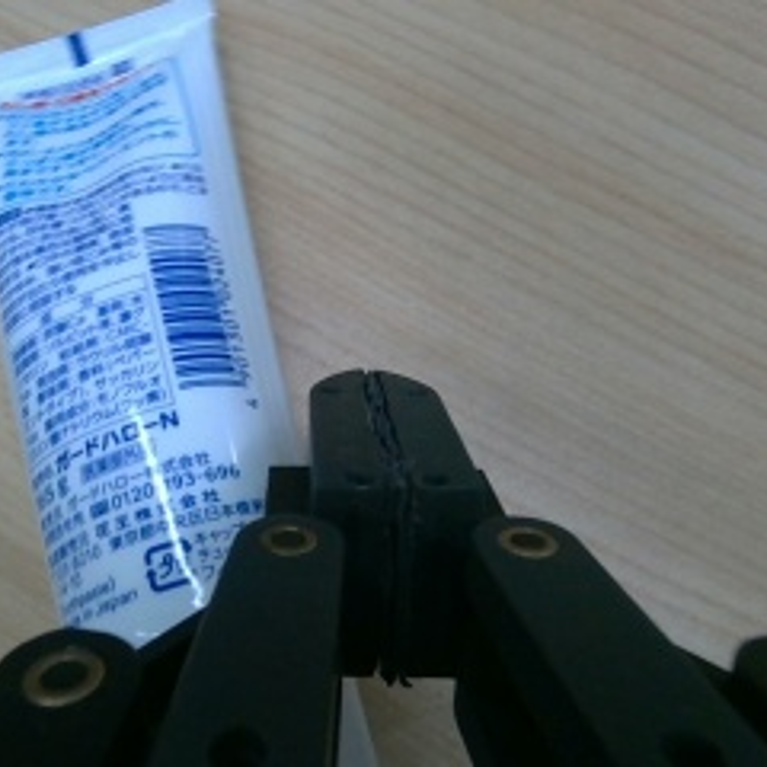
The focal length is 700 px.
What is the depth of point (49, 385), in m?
0.126
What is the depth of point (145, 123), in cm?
14.1
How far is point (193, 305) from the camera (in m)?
0.128
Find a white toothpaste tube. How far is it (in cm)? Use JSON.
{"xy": [91, 126], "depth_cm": 14.2}
